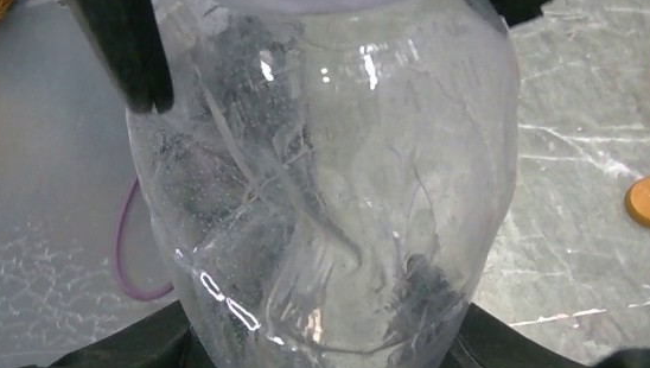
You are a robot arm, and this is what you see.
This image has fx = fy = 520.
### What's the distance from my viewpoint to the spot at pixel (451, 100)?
About 7.8 centimetres

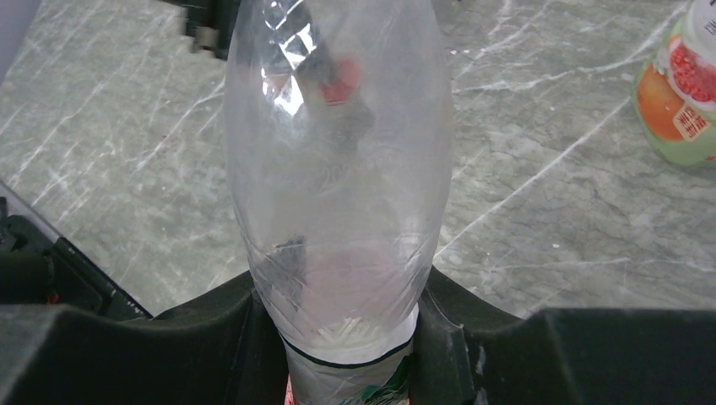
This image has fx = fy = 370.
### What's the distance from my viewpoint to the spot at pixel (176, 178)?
About 39.3 centimetres

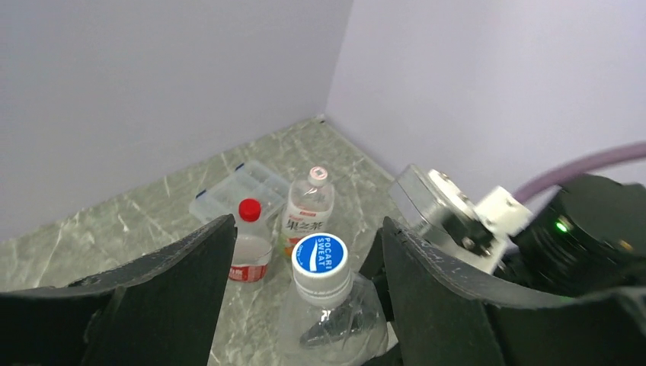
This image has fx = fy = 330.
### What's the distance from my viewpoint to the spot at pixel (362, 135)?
About 99.2 centimetres

